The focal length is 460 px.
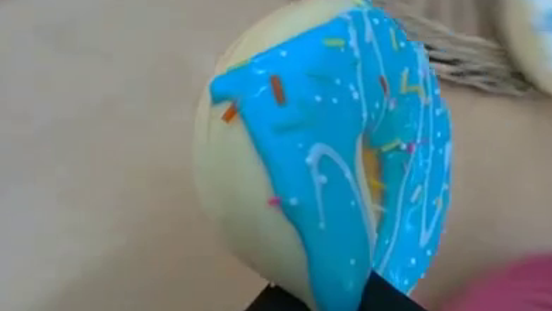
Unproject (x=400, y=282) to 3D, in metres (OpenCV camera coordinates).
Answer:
(0.027, 0.027, 0.097)

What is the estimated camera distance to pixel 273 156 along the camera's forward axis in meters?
0.08

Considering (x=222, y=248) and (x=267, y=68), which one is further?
(x=222, y=248)

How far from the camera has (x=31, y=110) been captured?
0.16 metres

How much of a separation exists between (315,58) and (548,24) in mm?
195

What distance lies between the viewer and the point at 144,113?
17.7 centimetres

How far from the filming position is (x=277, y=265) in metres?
0.08

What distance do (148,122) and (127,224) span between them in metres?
0.04

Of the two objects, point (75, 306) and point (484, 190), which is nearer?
point (75, 306)

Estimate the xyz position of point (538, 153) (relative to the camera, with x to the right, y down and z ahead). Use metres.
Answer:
(0.145, -0.001, 0.256)

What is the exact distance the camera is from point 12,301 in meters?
0.15

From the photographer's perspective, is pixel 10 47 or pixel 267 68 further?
pixel 10 47

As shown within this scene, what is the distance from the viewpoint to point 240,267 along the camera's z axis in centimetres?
17.9

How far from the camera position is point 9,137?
15.7 centimetres

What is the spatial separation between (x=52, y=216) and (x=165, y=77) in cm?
6.8

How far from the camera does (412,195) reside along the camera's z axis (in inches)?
3.88

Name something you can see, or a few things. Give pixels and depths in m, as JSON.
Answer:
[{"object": "woven mat", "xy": [445, 10], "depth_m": 0.248}, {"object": "blue-iced donut", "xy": [324, 171], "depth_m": 0.081}]

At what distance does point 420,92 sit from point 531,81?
0.595ft
